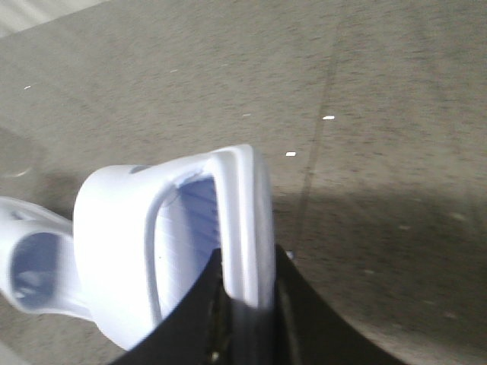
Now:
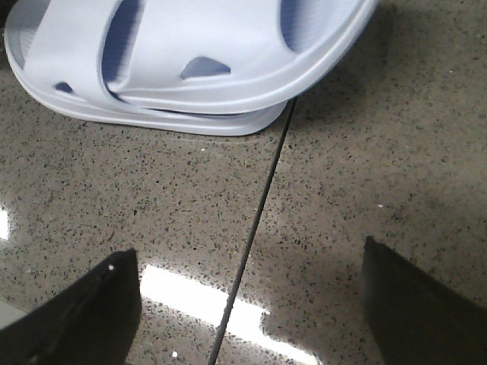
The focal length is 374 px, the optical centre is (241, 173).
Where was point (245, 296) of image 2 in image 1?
out of view
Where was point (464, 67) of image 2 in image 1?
[426, 241]
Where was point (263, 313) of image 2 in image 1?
out of view
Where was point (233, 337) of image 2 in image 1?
out of view
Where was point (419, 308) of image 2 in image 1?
on the gripper
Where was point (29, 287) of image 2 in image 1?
out of view
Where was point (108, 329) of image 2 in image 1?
on the gripper
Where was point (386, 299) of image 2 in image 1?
on the gripper
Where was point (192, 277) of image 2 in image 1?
out of view
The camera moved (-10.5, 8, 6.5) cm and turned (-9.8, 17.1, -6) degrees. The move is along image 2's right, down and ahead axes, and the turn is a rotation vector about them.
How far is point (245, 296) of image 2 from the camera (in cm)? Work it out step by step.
Same point in image 1: out of view, so can't triangulate
Depth ≈ 24.8 cm
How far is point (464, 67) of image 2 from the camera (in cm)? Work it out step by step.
Same point in image 1: (426, 241)
Lens distortion: small
Without the rotation = (426, 241) rotated by (9.8, -17.1, 6) degrees = (296, 184)
Parallax in x = 296 − 464 = -168 px
Pixels from centre = 296 − 241 = 55 px
Depth = (focal length × move right − pixels from centre × move ahead) / parallax = (374 × (-10.5) − 55 × 6.5) / (-168) = (-3927 − 357.5) / (-168) = -4284.5 / (-168) = 25.5 cm
